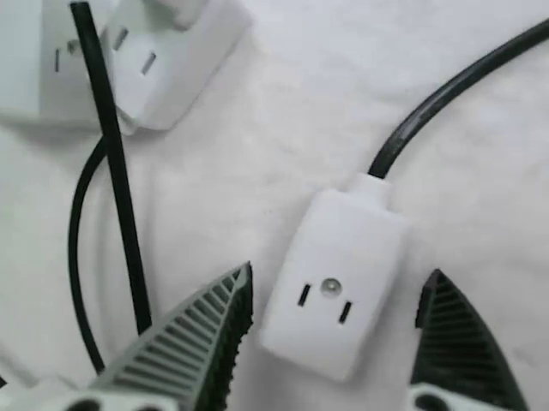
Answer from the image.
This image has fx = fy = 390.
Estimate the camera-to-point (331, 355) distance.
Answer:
About 4.0 inches.
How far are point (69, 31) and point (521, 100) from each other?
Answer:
About 5.0 inches.
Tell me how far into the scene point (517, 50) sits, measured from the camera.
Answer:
About 4.0 inches.
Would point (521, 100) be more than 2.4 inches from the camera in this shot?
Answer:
Yes.
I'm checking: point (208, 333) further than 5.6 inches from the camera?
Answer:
No.
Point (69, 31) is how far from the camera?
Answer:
About 4.3 inches.
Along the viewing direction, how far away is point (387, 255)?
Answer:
About 3.9 inches.
